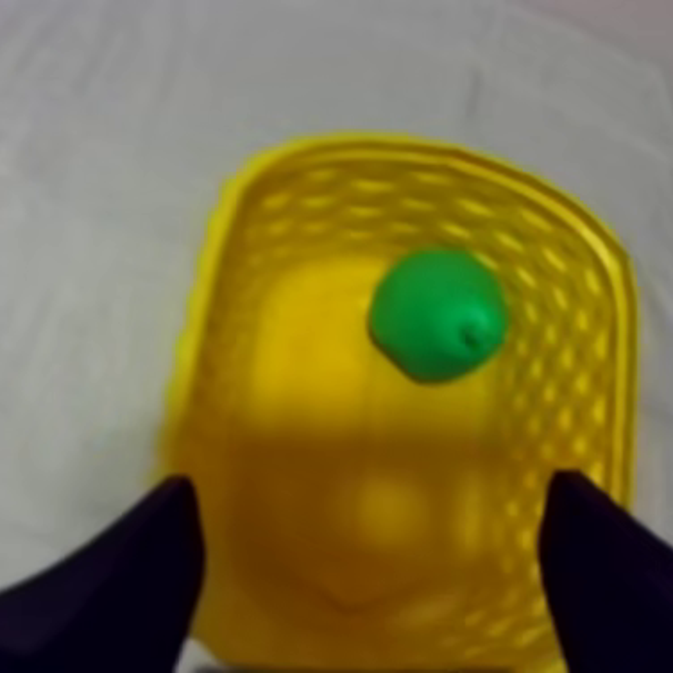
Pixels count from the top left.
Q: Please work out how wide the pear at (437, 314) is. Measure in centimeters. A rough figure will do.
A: roughly 6 centimeters
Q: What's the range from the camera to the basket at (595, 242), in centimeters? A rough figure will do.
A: roughly 28 centimeters
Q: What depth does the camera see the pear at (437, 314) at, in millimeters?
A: roughly 300 millimeters
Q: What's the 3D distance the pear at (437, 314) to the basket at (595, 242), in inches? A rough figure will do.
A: roughly 3 inches
